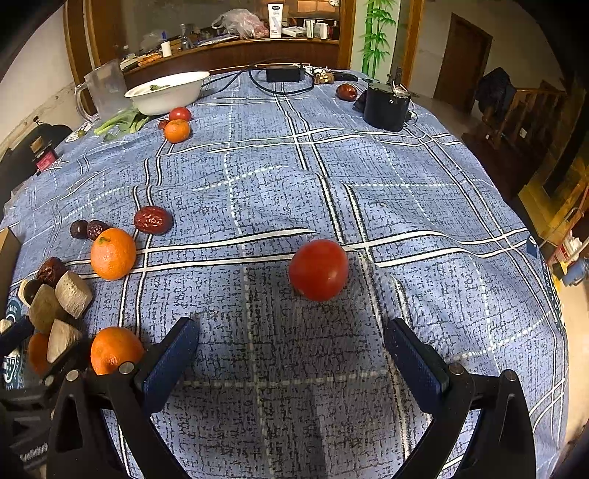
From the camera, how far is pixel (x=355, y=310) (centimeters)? 11.6 centimetres
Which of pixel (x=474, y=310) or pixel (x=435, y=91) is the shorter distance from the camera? pixel (x=474, y=310)
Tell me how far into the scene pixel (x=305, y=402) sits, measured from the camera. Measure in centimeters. 8.9 centimetres
